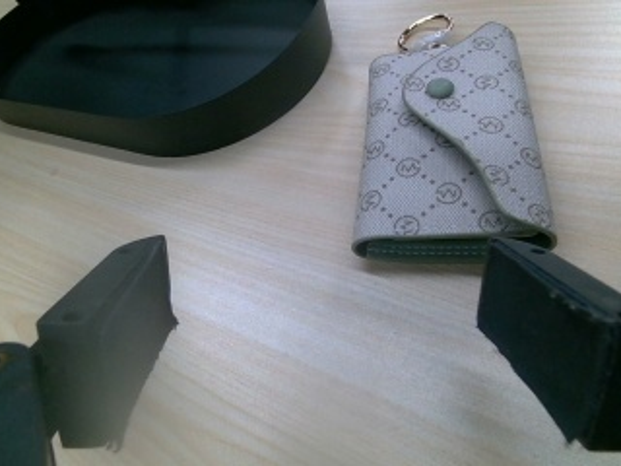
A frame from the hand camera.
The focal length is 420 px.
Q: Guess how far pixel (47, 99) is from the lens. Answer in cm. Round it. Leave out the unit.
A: 30
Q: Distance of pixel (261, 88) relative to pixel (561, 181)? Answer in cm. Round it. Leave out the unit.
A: 14
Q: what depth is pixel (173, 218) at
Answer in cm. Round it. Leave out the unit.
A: 20
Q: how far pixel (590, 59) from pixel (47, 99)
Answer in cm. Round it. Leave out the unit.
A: 34
